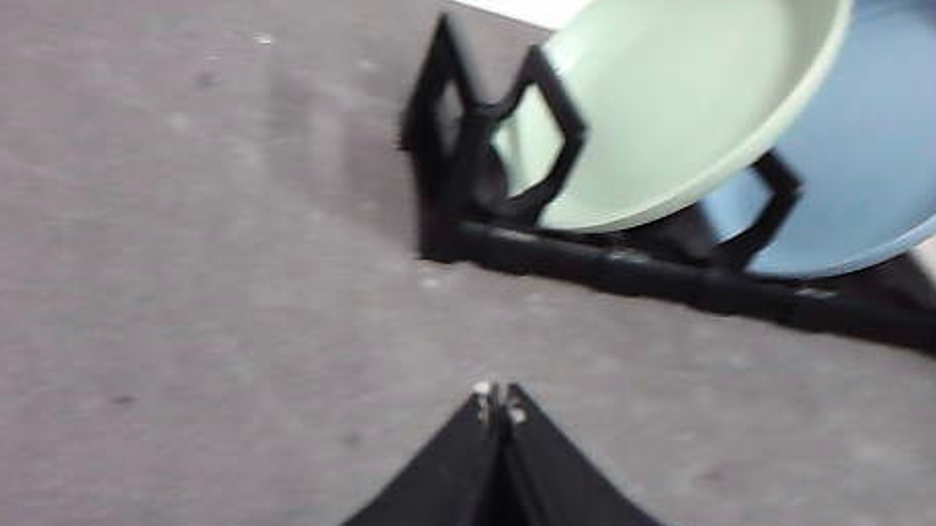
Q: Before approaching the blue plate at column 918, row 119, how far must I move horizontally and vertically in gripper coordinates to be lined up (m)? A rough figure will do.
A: right by 0.21 m, down by 0.04 m
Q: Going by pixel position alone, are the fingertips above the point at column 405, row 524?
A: yes
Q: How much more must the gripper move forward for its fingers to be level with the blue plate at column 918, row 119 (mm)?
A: 346 mm
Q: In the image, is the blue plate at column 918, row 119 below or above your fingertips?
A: above
